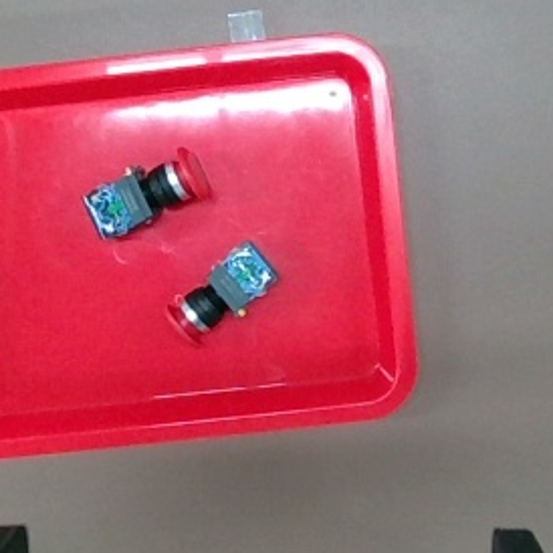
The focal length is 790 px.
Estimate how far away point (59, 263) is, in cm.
55.9
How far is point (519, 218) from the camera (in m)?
0.559
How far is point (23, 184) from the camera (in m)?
0.554
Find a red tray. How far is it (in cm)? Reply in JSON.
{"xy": [57, 356], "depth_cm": 56.5}
